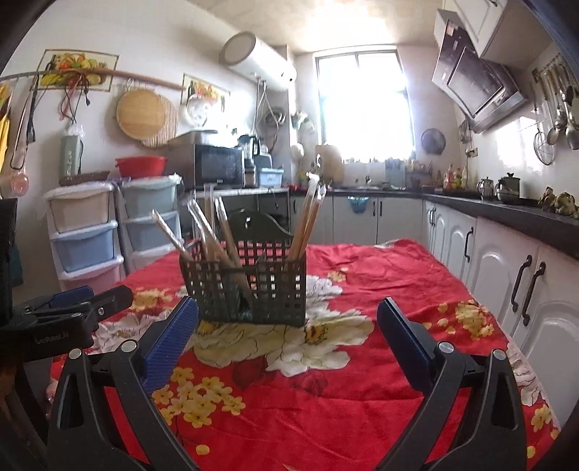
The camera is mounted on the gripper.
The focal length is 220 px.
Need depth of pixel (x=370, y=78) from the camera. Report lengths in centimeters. The depth is 209.5 cm.
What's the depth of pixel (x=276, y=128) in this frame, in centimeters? Around 223.0 cm.
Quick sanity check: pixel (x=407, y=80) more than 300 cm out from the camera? no
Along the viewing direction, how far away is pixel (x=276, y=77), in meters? About 1.845 m.
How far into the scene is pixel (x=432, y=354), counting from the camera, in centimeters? Around 5.9 cm.
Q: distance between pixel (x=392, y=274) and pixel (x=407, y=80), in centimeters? Roughly 267.0 cm.
